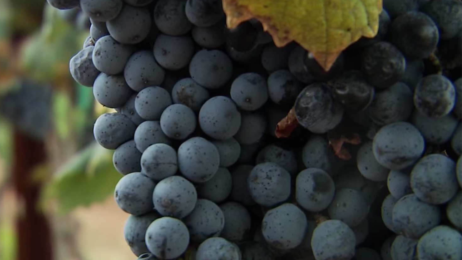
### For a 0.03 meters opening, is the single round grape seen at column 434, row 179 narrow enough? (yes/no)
Yes.

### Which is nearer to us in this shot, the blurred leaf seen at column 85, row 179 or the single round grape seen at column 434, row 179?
It looks like the single round grape is nearer.

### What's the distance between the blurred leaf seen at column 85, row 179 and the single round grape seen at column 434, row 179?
0.282 meters

